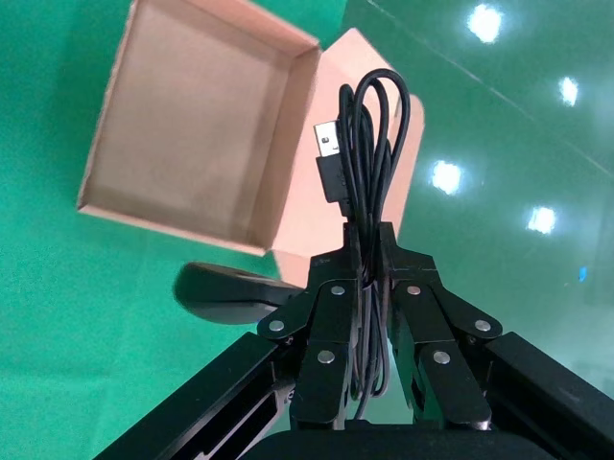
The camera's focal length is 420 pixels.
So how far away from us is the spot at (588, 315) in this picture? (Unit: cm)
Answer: approximately 88.9 cm
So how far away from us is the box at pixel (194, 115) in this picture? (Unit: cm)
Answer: approximately 44.2 cm
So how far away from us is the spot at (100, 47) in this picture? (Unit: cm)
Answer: approximately 40.0 cm
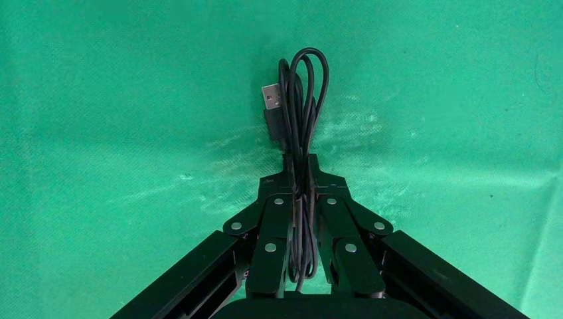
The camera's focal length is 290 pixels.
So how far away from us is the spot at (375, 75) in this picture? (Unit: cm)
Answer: approximately 17.2 cm
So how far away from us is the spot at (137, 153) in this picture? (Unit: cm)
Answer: approximately 16.4 cm
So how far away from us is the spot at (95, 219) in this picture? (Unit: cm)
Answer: approximately 16.9 cm
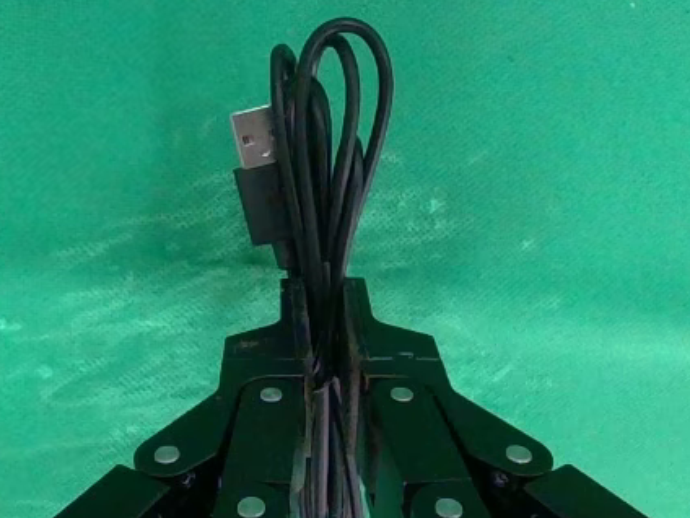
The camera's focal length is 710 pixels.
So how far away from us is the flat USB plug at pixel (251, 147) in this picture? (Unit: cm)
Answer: approximately 15.2 cm
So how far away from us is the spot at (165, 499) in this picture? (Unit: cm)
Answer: approximately 9.0 cm
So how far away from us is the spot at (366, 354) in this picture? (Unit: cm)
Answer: approximately 13.0 cm
